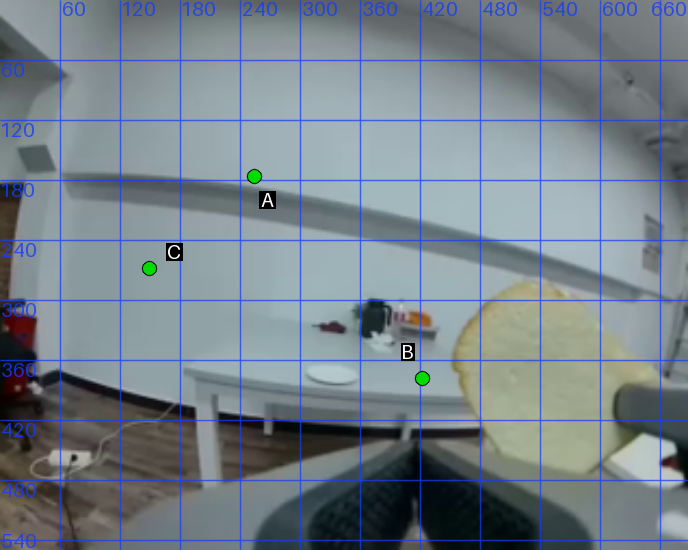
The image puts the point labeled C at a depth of 5.3 feet.
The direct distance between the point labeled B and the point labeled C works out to 5.6 feet.
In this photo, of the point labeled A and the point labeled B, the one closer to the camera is the point labeled B.
